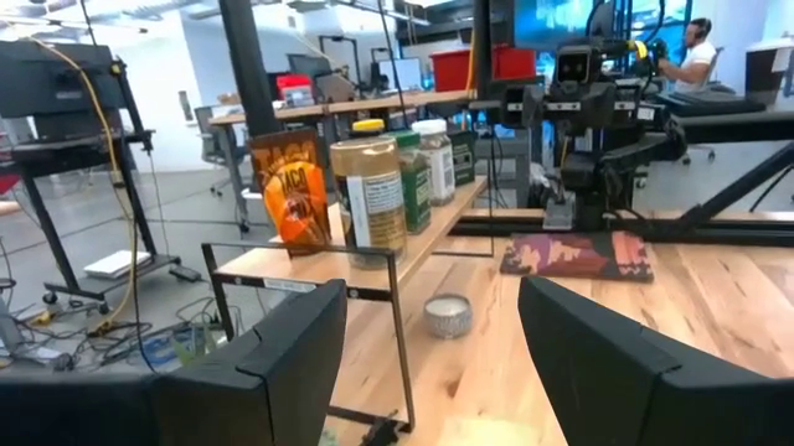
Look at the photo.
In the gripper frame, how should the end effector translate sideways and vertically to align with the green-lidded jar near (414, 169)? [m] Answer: 0.004 m to the right, 0.030 m down
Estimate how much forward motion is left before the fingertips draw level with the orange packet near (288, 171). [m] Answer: roughly 0.300 m
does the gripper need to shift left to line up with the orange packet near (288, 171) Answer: yes
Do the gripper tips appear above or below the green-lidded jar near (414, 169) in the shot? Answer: below
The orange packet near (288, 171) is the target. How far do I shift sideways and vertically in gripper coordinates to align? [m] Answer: 0.123 m to the left, 0.030 m down
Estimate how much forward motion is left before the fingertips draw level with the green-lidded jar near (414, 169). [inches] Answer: roughly 12.3 in
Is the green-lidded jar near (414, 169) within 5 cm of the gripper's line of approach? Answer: yes
